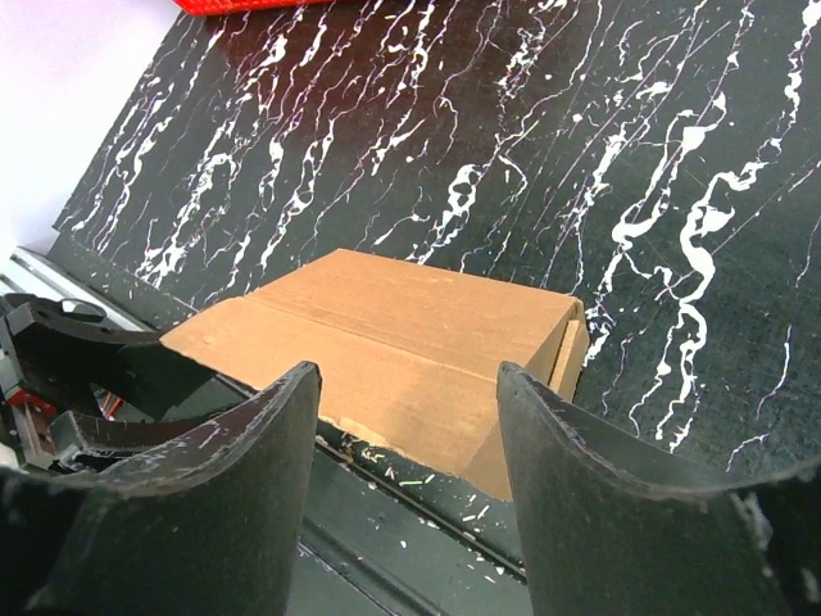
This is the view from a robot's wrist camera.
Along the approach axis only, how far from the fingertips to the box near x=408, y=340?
approximately 6.5 centimetres
